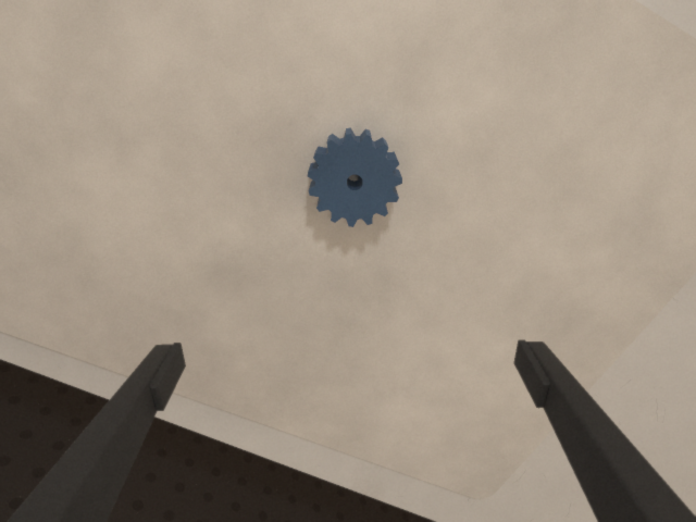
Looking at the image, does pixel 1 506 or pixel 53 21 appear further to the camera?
pixel 1 506

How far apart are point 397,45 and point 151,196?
171 mm

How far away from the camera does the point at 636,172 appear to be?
0.28m

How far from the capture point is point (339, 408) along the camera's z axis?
0.35m

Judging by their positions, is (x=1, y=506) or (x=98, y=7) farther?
(x=1, y=506)

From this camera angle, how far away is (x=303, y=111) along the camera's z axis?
0.26 m

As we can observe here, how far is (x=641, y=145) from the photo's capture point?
268 mm

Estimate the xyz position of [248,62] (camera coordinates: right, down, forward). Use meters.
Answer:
(-0.055, -0.109, 0.250)

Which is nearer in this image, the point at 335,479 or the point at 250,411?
the point at 250,411

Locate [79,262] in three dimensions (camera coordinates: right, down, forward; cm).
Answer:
(-17.8, 0.1, 30.2)

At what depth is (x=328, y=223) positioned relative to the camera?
0.29 meters

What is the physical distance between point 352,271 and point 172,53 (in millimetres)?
165

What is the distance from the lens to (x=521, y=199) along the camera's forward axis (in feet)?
0.93

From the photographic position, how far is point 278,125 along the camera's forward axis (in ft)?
0.87

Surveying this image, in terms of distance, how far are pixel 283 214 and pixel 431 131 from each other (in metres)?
0.10

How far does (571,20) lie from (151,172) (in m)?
0.25

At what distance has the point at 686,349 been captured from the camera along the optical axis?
0.33m

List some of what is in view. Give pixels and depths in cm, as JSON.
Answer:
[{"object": "gear", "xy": [358, 191], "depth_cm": 26.0}]
